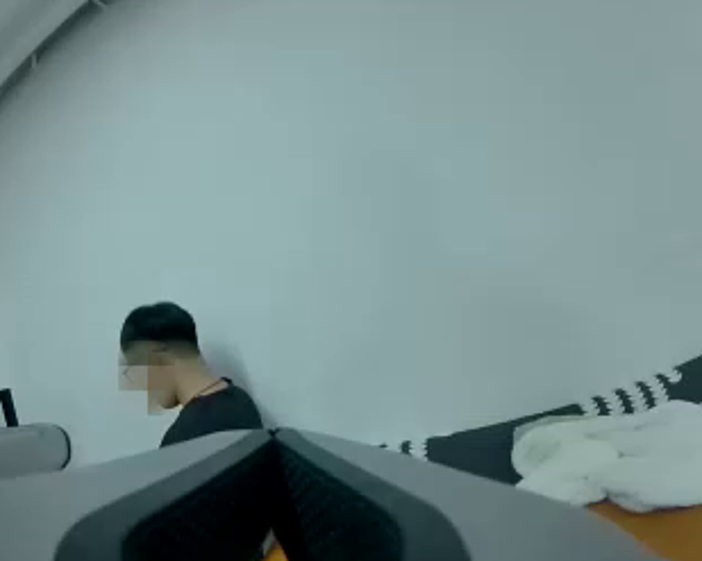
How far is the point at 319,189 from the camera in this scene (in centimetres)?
100.0

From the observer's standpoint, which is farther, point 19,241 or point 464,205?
point 19,241

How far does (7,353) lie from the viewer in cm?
131.9

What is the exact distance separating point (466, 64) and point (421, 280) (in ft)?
2.140

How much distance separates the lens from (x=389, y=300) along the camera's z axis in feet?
3.128

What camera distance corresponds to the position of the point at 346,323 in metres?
0.973

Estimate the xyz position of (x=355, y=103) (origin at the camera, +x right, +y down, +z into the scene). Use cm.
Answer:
(3.0, -53.9, 98.3)

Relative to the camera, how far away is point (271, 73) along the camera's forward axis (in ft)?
3.417

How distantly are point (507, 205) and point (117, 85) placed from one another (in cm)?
166.4

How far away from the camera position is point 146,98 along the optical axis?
1154mm

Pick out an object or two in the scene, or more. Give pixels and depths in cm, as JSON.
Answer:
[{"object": "white wall", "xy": [455, 144], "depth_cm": 92.8}]

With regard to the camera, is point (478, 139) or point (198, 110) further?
point (198, 110)

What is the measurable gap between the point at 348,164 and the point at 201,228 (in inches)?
21.22

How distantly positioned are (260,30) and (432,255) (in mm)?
1014

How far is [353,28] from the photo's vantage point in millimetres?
987

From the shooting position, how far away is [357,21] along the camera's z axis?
3.229 feet

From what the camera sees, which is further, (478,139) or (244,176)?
(244,176)

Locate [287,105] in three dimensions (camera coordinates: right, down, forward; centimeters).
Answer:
(-19.1, -57.5, 102.7)
